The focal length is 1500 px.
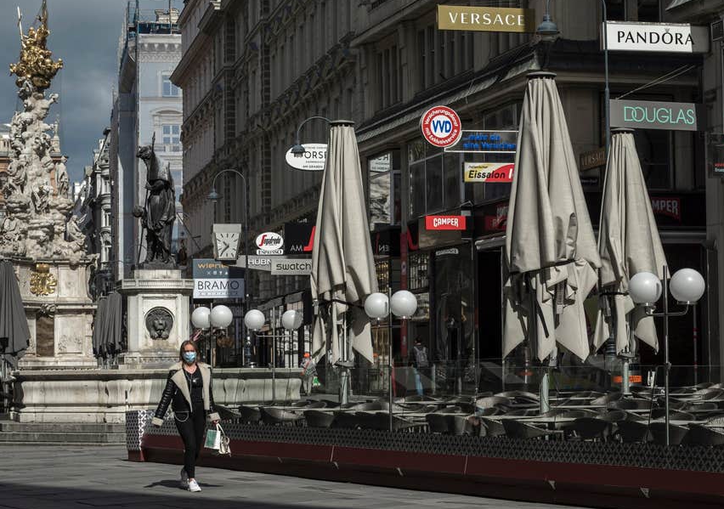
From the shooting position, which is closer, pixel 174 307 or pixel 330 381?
pixel 330 381

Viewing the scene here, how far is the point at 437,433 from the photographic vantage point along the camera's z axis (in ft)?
52.3

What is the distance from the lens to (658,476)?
43.1 ft

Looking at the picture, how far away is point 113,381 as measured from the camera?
85.3ft

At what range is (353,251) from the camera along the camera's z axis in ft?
68.1

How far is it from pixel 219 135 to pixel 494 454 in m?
62.1

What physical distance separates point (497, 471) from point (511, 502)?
43cm

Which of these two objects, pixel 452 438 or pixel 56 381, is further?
pixel 56 381

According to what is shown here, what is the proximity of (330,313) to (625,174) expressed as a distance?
4.93 m

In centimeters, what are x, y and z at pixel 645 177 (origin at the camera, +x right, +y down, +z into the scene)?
(656, -179, 3483)

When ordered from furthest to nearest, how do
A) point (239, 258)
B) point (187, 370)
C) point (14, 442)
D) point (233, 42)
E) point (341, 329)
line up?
point (233, 42)
point (239, 258)
point (14, 442)
point (341, 329)
point (187, 370)

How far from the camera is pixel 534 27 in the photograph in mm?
33354

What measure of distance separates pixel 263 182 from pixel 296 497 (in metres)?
48.1

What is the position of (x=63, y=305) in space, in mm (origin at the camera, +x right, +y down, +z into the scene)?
(-8929, 1524, 44946)

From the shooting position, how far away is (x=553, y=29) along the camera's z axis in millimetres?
28016

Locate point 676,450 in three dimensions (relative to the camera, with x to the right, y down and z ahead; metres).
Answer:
(2.71, 1.69, 12.97)

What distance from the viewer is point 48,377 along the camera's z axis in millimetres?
26464

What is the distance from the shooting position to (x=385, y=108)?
44941 mm

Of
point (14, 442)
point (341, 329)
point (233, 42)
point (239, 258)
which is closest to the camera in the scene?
point (341, 329)

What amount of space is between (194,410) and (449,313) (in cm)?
2365

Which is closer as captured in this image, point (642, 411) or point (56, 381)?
point (642, 411)

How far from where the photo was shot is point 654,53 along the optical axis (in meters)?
34.7

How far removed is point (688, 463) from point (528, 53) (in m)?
22.5
